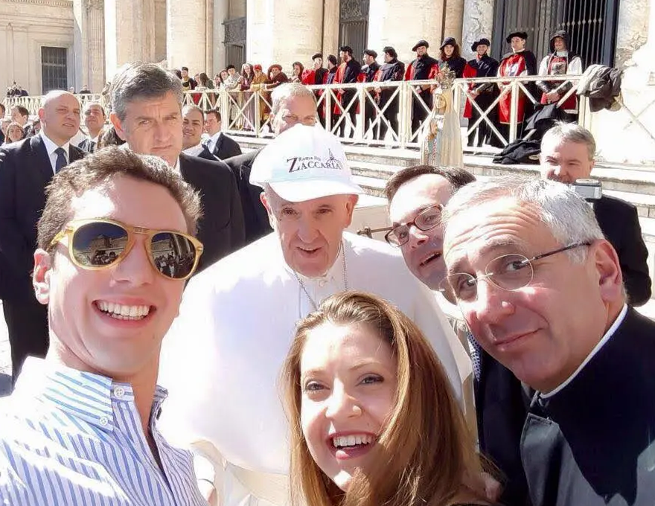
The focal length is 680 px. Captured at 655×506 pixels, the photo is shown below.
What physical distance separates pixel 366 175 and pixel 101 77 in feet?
88.5

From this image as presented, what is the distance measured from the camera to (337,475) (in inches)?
59.5

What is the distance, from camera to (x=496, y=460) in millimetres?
1709

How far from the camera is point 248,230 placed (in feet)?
14.6

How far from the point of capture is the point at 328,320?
5.36 ft

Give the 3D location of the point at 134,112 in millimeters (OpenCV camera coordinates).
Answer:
(-867, -630, 3068)

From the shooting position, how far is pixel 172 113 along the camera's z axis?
3.13 m

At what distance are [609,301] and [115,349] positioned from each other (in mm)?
1007

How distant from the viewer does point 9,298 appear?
12.4ft

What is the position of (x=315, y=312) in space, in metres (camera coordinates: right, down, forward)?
(-0.03, 0.15, 1.69)

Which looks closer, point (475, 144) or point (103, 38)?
point (475, 144)

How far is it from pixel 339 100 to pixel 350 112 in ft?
1.39

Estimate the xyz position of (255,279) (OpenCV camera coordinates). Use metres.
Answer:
(-0.23, 0.09, 2.23)

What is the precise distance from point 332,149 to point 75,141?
603 centimetres

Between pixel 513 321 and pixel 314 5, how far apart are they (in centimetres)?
1556

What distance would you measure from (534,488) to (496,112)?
383 inches

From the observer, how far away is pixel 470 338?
7.11 feet

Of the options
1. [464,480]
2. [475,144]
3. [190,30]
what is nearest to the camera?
[464,480]

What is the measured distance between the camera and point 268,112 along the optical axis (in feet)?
48.8

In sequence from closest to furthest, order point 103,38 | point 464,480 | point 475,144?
point 464,480, point 475,144, point 103,38

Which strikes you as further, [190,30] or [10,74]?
[10,74]

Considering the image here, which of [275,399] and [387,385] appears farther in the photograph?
[275,399]

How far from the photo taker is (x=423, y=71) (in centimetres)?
1093
